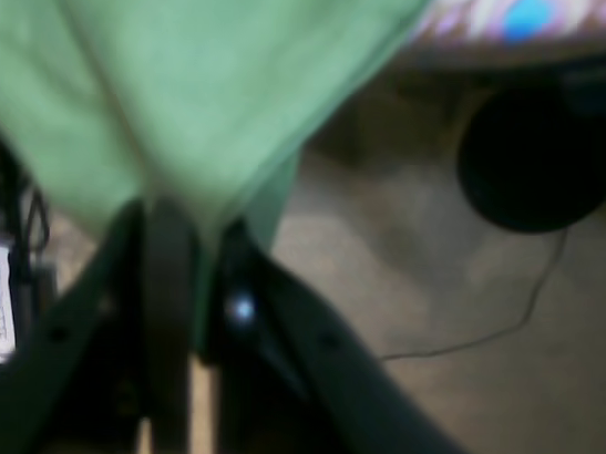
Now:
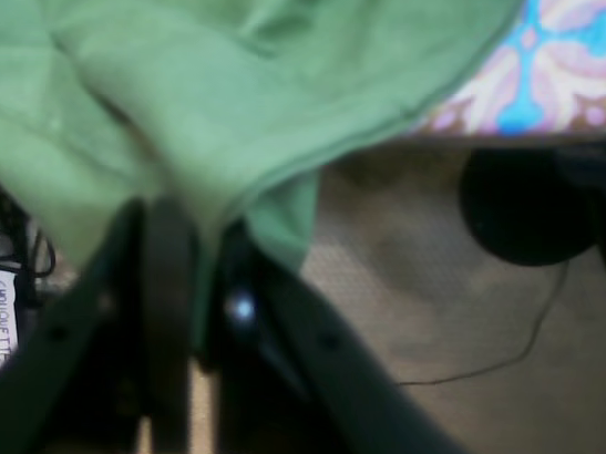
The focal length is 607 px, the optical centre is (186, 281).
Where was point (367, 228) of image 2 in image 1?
[362, 198]
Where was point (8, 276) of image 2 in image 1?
[2, 252]
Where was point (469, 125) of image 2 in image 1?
[472, 29]
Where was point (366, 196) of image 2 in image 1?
[362, 166]
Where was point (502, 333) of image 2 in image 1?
[500, 303]
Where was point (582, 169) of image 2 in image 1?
[588, 95]
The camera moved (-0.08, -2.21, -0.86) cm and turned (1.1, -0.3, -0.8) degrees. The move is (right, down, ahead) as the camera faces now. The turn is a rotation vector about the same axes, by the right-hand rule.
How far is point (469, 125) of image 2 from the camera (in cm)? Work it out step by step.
In image 1: (472, 29)
Lens distortion: small
Without the rotation = (472, 29) rotated by (-1.1, 0.3, 0.8) degrees = (477, 46)
Shift in y = 46 - 125 = -79 px
Pixels from centre = 46 - 281 = -235 px
Depth = (focal length * move down - pixels from centre * move ahead) / shift = (607 * (-2.21) - (-235) * (-0.86)) / (-79) = (-1341.47 - 202.1) / (-79) = -1543.57 / (-79) = 19.5 cm
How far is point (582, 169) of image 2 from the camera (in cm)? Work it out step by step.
In image 1: (588, 95)
Lens distortion: small
Without the rotation = (588, 95) rotated by (-1.1, 0.3, 0.8) degrees = (593, 113)
Shift in y = 113 - 169 = -56 px
Pixels from centre = 113 - 281 = -168 px
Depth = (focal length * move down - pixels from centre * move ahead) / shift = (607 * (-2.21) - (-168) * (-0.86)) / (-56) = (-1341.47 - 144.48) / (-56) = -1485.95 / (-56) = 26.5 cm
